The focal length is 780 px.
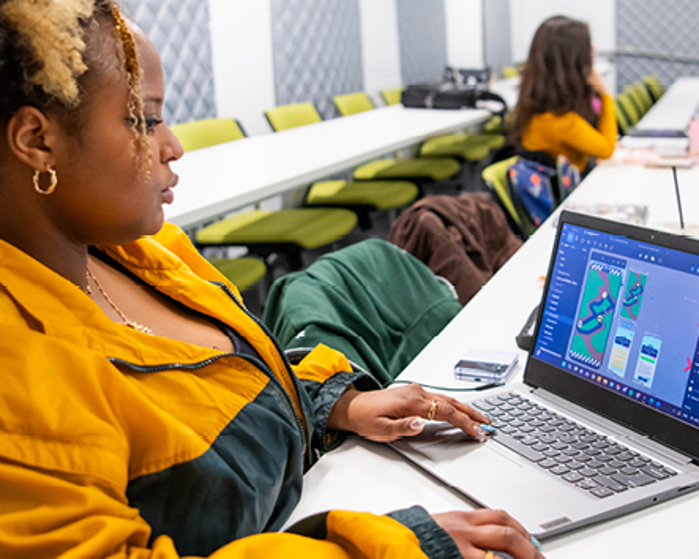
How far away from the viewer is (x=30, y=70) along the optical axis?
2.28 ft

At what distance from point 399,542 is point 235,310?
43 centimetres

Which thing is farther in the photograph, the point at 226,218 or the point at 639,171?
the point at 226,218

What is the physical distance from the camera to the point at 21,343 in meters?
0.68

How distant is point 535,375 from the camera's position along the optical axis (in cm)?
118

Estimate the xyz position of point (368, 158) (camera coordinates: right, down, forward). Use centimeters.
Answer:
(8, -52, 340)

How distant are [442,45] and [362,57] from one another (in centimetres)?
200

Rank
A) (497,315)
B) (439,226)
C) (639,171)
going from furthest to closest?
(639,171)
(439,226)
(497,315)

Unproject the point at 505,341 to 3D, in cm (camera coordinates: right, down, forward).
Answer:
(30, 12, 146)

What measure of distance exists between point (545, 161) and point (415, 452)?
2685 mm

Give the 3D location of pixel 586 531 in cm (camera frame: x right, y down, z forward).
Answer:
(27, 29, 87)

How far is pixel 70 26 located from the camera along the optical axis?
2.33 ft

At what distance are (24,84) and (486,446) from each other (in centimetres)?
69

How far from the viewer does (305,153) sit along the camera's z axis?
3341 millimetres

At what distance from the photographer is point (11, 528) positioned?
0.60 metres

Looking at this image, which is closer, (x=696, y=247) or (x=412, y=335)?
(x=696, y=247)

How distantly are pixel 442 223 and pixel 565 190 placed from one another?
1.41 meters

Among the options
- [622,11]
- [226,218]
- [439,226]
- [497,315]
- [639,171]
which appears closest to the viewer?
[497,315]

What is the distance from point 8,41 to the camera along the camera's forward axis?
0.69m

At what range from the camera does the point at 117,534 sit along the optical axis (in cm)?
65

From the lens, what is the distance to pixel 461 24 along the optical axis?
8.26 m

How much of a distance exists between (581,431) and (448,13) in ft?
24.7

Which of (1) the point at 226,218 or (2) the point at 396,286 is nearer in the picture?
(2) the point at 396,286
